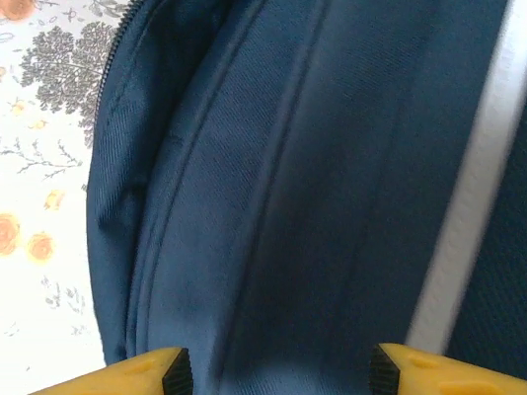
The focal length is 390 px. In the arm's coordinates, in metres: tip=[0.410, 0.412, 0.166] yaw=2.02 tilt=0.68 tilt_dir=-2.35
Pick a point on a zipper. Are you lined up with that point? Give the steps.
Zipper: pixel (126, 19)
Going straight down, the gripper lands at: (296, 352)
Gap right in the picture ≈ -0.047 m
Gap up in the picture ≈ 0.103 m
Picture right, in the arm's axes = (cos(yaw), sin(yaw)) = (cos(2.02), sin(2.02)) = (-0.434, 0.901)
Picture up, in the arm's axes = (-sin(yaw), cos(yaw)) = (-0.901, -0.434)
Move = gap right × picture right + gap up × picture up = -0.047 × (-0.434, 0.901) + 0.103 × (-0.901, -0.434) = (-0.072, -0.087) m
Goal = tip + move = (0.410, 0.412) + (-0.072, -0.087) = (0.338, 0.325) m
Distance to move = √((-0.072)² + (-0.087)²) = 0.113 m
Lined up (within 0.02 m)? 0.113 ≥ 0.02, so no
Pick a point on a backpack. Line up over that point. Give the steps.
Backpack: pixel (284, 122)
Going straight down, the gripper lands at: (296, 352)
Gap right in the picture ≈ 0.000 m
Gap up in the picture ≈ 0.065 m
Picture right, in the arm's axes = (cos(yaw), sin(yaw)) = (cos(2.02), sin(2.02)) = (-0.434, 0.901)
Picture up, in the arm's axes = (-sin(yaw), cos(yaw)) = (-0.901, -0.434)
Move = gap right × picture right + gap up × picture up = 0.000 × (-0.434, 0.901) + 0.065 × (-0.901, -0.434) = (-0.059, -0.028) m
Goal = tip + move = (0.410, 0.412) + (-0.059, -0.028) = (0.351, 0.384) m
Distance to move = √((-0.059)² + (-0.028)²) = 0.065 m
Already lined up (within 0.02 m)? 0.065 ≥ 0.02, so no
